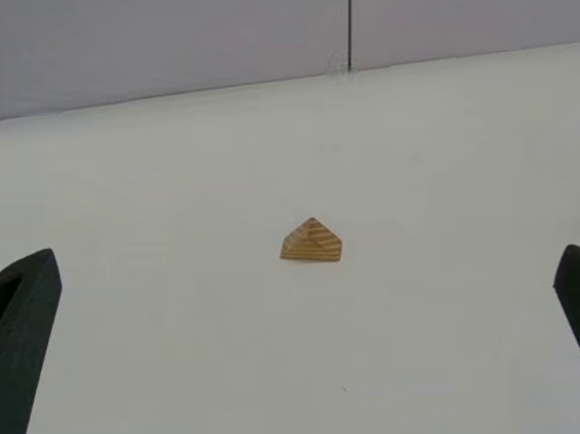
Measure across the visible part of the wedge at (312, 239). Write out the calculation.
Real size ≈ 4.5 cm
Edges: (285, 238), (341, 241)
Apparent size = √((341 - 285)² + (241 - 238)²) = 56 px
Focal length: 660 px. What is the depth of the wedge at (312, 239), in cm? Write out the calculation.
Depth = focal length × real size / apparent size = 660 × 4.5 / 56 = 53.0 cm
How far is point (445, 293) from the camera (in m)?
0.494
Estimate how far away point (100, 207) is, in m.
0.605
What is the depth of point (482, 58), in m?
0.738
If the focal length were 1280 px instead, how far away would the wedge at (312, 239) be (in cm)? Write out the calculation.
Depth = focal length × real size / apparent size = 1280 × 4.5 / 56 = 102.9 cm
